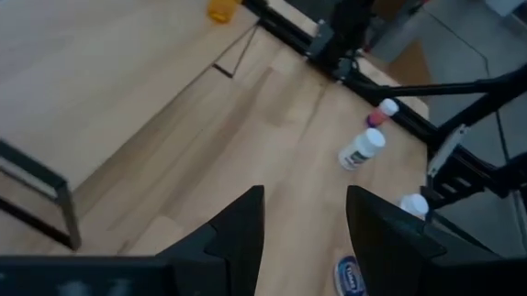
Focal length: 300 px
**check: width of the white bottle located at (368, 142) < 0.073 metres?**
yes

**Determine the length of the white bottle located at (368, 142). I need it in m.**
0.105 metres, roughly.

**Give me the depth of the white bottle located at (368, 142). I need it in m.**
The camera is 0.564 metres from the white bottle located at (368, 142).

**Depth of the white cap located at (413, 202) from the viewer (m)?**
I'd say 0.542 metres.

